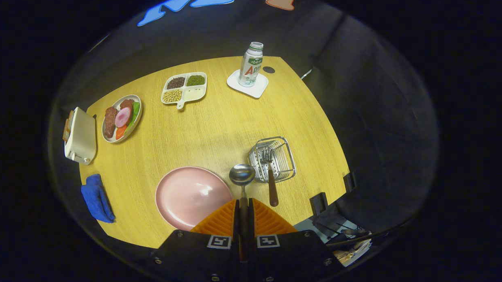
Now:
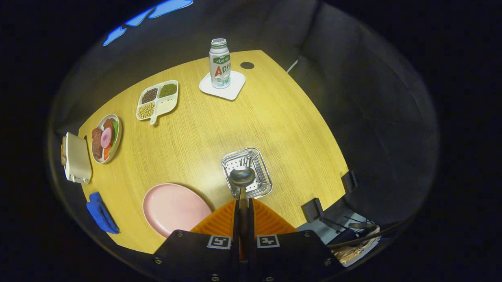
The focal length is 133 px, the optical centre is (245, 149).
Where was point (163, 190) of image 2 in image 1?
[183, 174]
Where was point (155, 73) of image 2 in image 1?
[183, 63]
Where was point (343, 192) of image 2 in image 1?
[344, 191]
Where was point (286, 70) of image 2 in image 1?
[301, 78]
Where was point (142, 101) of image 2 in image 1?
[168, 87]
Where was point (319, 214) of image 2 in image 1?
[324, 208]
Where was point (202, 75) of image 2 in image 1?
[228, 72]
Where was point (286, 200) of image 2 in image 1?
[297, 192]
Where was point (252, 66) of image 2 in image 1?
[273, 70]
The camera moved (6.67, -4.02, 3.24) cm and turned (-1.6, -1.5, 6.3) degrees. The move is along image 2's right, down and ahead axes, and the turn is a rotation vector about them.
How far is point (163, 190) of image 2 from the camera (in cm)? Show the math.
In image 1: (183, 174)
Lens distortion: too large to triangulate
Depth ~ 26.8 cm
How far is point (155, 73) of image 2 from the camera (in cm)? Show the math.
In image 1: (183, 63)
Lens distortion: too large to triangulate
Depth ~ 39.7 cm
